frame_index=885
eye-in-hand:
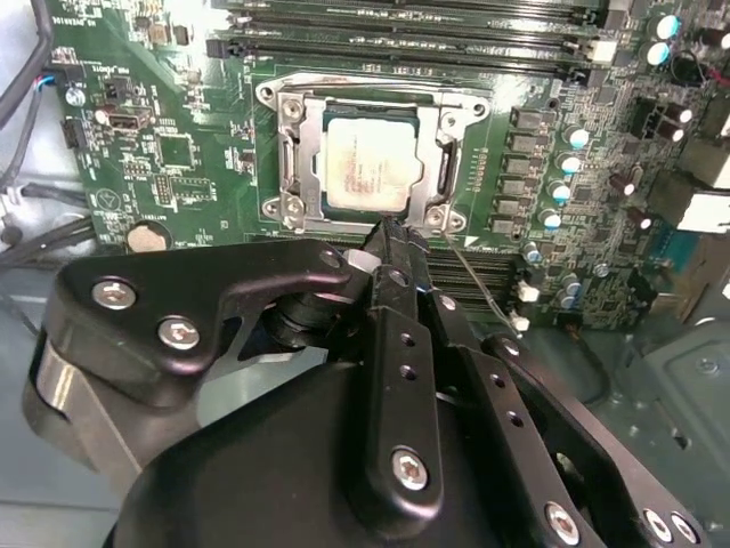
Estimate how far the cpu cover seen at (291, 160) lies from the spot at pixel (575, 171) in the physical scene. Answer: The distance is about 13.4 cm.
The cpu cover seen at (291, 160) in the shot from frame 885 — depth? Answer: Approximately 20.9 cm.
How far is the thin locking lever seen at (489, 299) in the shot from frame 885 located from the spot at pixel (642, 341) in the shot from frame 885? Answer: That's roughly 8.9 cm.
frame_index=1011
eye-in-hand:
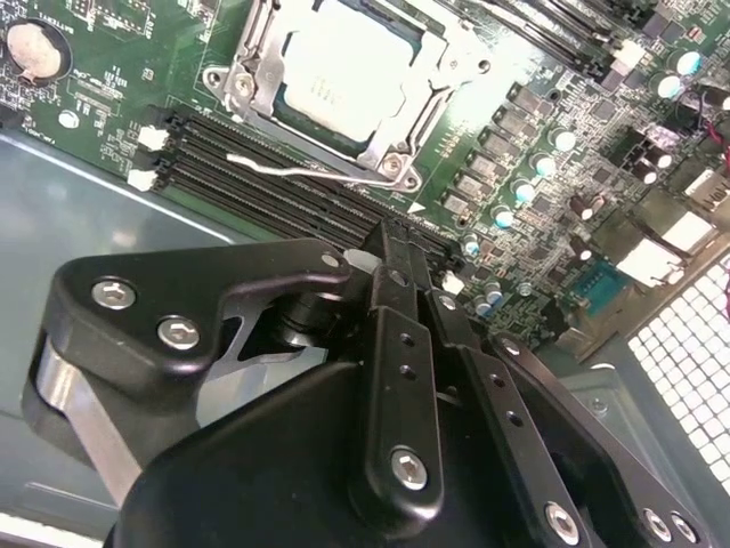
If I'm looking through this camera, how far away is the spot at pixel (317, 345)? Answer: About 11.0 cm from the camera.
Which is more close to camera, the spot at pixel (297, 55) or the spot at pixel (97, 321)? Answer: That would be the spot at pixel (97, 321).
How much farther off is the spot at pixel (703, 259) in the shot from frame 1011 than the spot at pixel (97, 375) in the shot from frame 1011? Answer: Roughly 11.9 cm farther from the camera.
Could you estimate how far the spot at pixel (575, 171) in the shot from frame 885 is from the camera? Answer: Roughly 21.3 cm.
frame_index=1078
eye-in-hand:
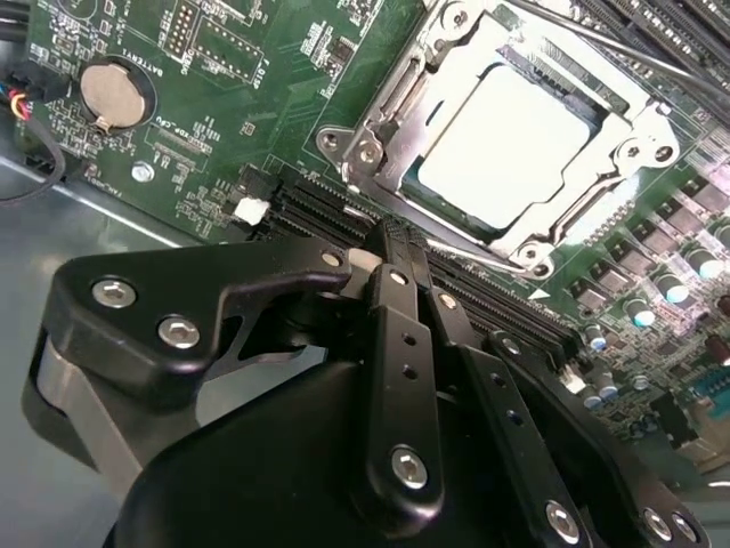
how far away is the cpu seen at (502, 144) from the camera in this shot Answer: About 14.0 cm.
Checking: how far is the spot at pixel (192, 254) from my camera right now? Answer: 8.7 cm from the camera.
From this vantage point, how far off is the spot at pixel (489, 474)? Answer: It's roughly 7.4 cm from the lens.
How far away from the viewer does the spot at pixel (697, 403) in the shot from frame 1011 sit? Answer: Roughly 16.5 cm.
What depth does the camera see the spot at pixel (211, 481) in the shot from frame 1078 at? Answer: 5.6 cm.
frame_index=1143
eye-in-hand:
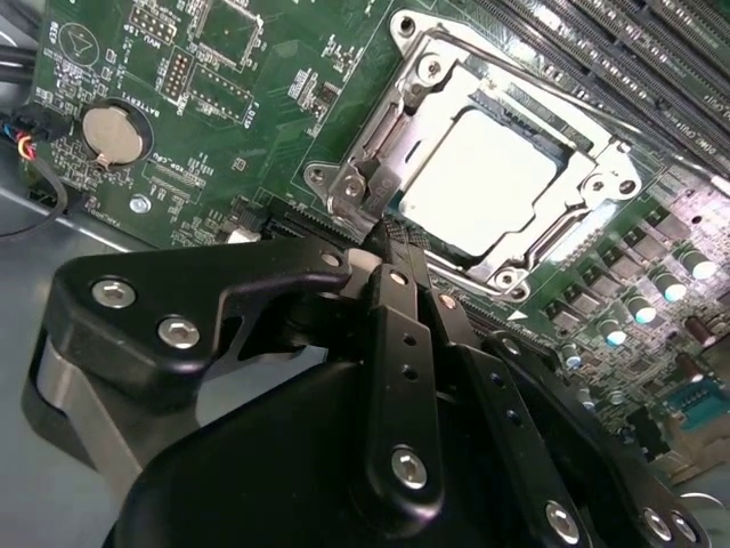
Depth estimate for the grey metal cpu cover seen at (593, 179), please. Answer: About 15.0 cm from the camera.
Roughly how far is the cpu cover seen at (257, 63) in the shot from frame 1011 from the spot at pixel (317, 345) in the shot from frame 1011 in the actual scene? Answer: Roughly 12.4 cm in a straight line.
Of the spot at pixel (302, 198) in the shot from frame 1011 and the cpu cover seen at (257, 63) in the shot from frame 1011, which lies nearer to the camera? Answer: Should be the cpu cover seen at (257, 63) in the shot from frame 1011.
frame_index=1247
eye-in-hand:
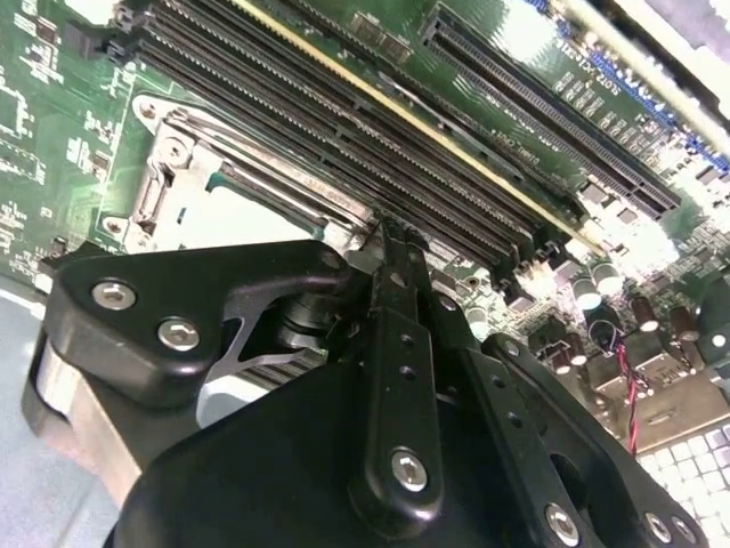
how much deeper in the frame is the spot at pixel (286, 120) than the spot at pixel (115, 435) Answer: It's 7.3 cm deeper.
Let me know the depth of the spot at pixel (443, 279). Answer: Somewhere near 16.8 cm.
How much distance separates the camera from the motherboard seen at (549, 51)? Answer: Estimated at 11.7 cm.
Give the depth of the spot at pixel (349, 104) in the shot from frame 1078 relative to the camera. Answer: Around 14.4 cm.
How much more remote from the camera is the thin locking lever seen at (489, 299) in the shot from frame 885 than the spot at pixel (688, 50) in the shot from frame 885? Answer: Roughly 7.6 cm.
